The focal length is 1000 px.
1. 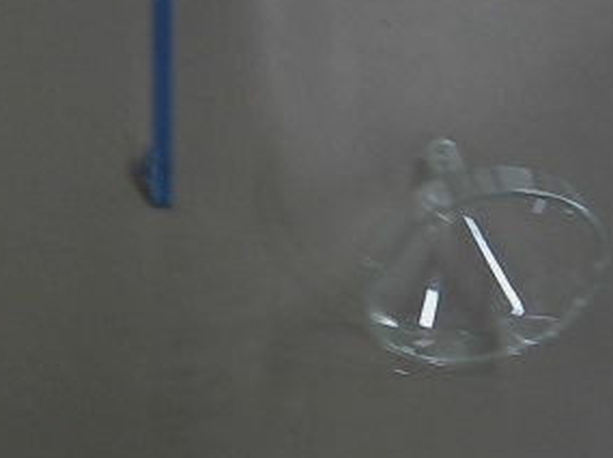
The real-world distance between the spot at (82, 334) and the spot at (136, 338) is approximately 24 mm.
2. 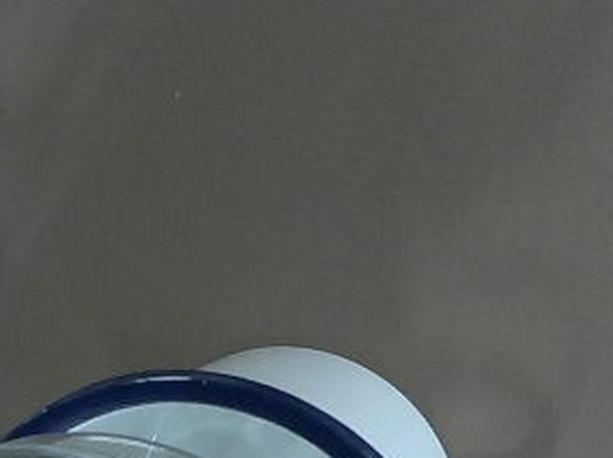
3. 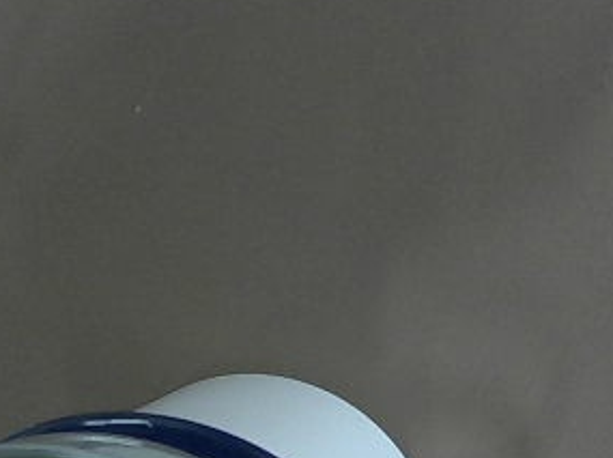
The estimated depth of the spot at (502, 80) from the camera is 259 mm.
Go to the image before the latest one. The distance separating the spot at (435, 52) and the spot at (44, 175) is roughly 121 mm.
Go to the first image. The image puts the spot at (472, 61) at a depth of 555 mm.
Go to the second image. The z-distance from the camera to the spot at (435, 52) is 278 mm.
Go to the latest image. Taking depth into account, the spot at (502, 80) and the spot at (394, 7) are 34 mm apart.
